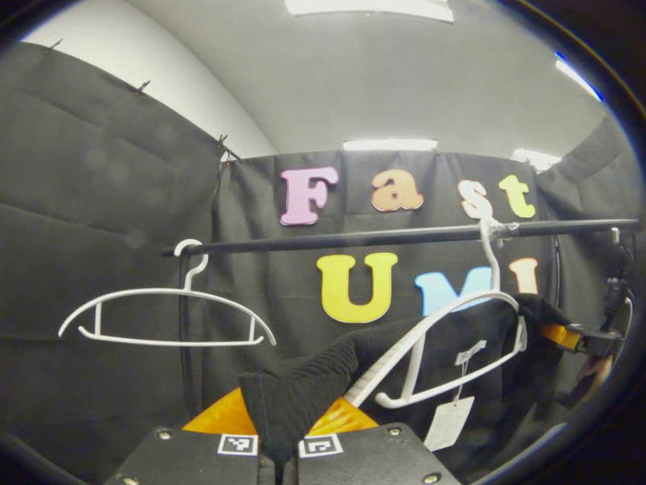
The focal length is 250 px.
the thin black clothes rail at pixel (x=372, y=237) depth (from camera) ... 29.1cm
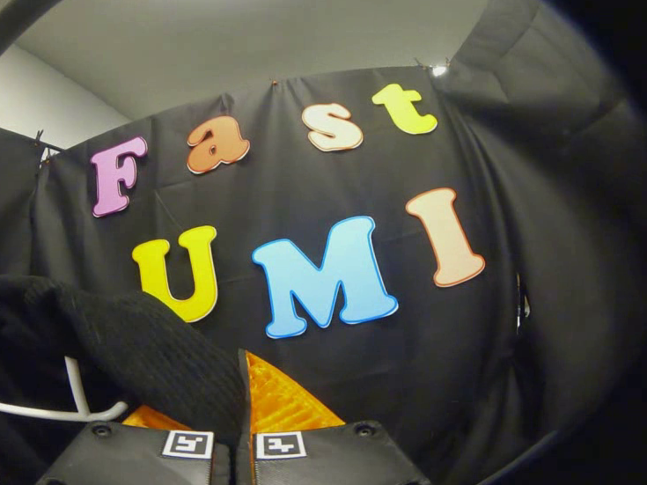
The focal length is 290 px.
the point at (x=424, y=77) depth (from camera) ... 93.6cm
